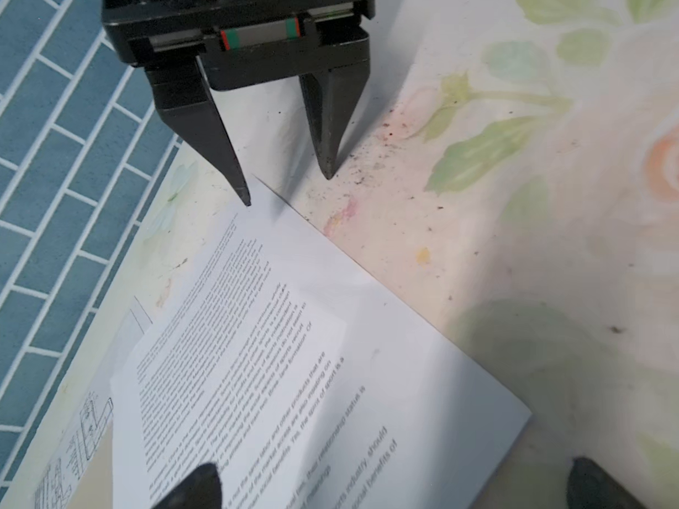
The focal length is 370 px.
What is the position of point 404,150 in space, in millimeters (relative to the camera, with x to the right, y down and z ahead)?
(35, -50, 191)

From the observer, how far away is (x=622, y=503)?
0.069 meters

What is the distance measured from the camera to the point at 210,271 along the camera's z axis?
0.309 metres

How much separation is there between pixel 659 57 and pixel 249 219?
9.96 inches

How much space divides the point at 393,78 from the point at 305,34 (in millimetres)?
84

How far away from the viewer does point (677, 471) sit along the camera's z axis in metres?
0.074

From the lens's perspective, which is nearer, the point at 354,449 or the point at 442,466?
the point at 442,466

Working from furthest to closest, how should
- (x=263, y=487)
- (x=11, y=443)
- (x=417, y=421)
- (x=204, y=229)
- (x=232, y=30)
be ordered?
(x=11, y=443) > (x=204, y=229) > (x=263, y=487) > (x=232, y=30) > (x=417, y=421)

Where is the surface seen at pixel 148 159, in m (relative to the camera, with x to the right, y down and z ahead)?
(-0.278, -0.131, 0.605)

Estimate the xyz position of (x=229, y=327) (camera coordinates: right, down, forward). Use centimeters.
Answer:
(-6.8, 4.4, 25.1)

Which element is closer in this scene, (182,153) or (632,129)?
(632,129)

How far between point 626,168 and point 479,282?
59 mm

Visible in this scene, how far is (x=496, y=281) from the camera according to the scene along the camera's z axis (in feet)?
0.412

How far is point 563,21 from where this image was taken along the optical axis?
0.148m

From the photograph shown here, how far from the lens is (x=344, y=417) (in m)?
0.152

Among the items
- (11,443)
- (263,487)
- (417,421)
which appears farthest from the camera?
(11,443)

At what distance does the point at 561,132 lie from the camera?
5.07 inches

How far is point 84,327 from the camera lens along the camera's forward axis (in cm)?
56.3

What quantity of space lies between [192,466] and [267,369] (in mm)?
69

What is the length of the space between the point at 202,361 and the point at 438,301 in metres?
0.179

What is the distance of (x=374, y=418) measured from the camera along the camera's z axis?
14.1cm

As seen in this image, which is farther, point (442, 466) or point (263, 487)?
point (263, 487)

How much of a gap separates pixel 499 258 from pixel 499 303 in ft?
0.054
